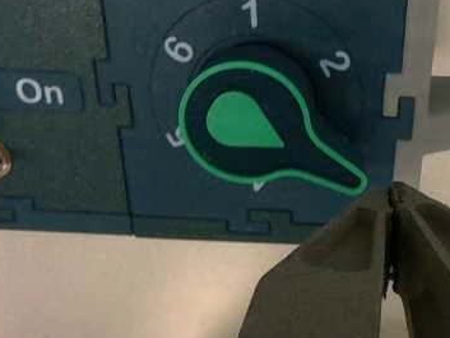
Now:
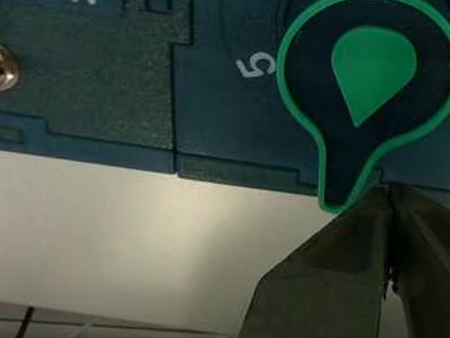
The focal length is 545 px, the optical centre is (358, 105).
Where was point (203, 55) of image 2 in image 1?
[142, 133]
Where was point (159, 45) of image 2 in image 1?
[110, 129]
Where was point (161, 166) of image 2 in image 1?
[121, 228]
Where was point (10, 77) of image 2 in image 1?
[5, 166]
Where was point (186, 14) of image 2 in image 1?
[126, 103]
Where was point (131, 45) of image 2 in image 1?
[91, 131]
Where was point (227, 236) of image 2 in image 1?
[211, 324]
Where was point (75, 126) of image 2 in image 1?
[54, 202]
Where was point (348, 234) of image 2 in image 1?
on the gripper
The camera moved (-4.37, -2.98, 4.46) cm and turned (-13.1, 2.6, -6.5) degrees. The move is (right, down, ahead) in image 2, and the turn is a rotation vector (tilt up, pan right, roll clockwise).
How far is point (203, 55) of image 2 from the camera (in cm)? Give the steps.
Same point in image 1: (142, 133)
Lens distortion: small
With the camera's turn undone = (142, 133) rotated by (13.1, -2.6, 6.5) degrees = (113, -20)
Disparity in x = 113 - 203 = -90 px
Pixels from centre = 113 - 358 = -245 px
Depth = (focal length * move right - pixels from centre * move ahead) / disparity = (545 * (-4.37) - (-245) * 4.46) / (-90) = (-2381.65 - (-1092.7)) / (-90) = -1288.95 / (-90) = 14.3 cm
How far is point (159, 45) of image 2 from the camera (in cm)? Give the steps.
Same point in image 1: (110, 129)
Lens distortion: small
With the camera's turn undone = (110, 129) rotated by (13.1, -2.6, 6.5) degrees = (79, -29)
Disparity in x = 79 - 159 = -80 px
Pixels from centre = 79 - 358 = -279 px
Depth = (focal length * move right - pixels from centre * move ahead) / disparity = (545 * (-4.37) - (-279) * 4.46) / (-80) = (-2381.65 - (-1244.34)) / (-80) = -1137.31 / (-80) = 14.2 cm
